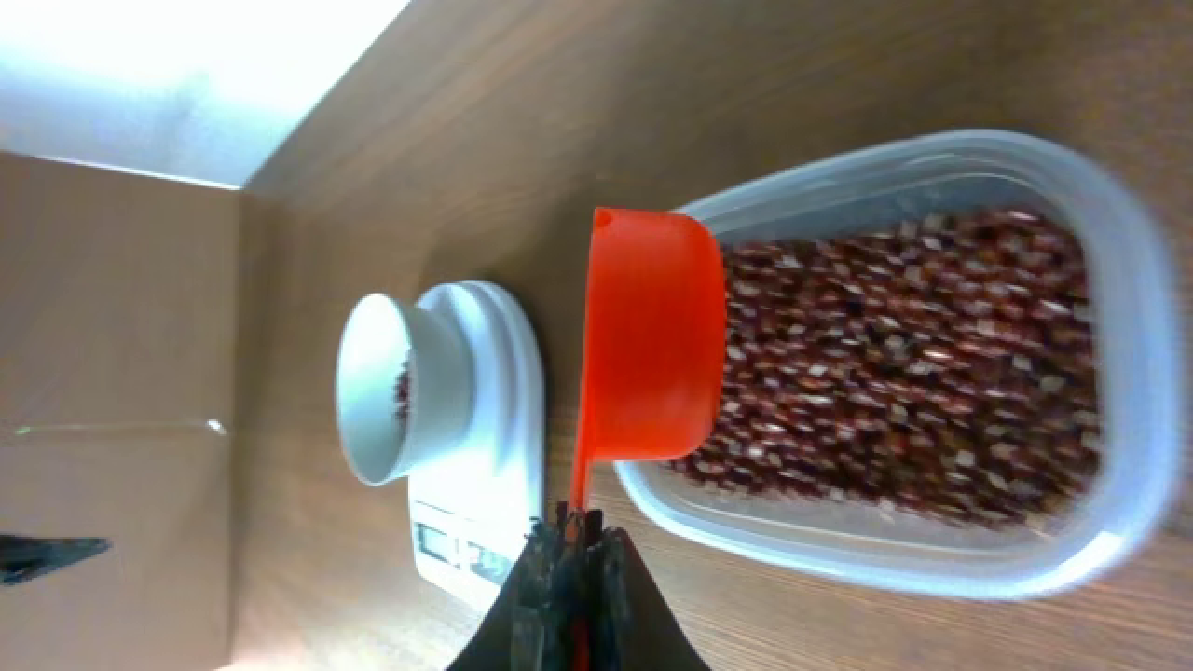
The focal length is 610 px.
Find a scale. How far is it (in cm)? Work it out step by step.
Location: (478, 491)
Opposite edges: (476, 282), (476, 606)
Apparent span = 606 - 282 = 324 px
True span: about 22.1 cm
Depth = focal length * true span / apparent span = 610 * 22.1 / 324 = 41.6 cm
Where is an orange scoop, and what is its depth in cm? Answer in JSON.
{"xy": [647, 362], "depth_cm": 10.4}
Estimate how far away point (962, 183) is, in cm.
15.8
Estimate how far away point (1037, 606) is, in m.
0.193
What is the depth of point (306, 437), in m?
0.744
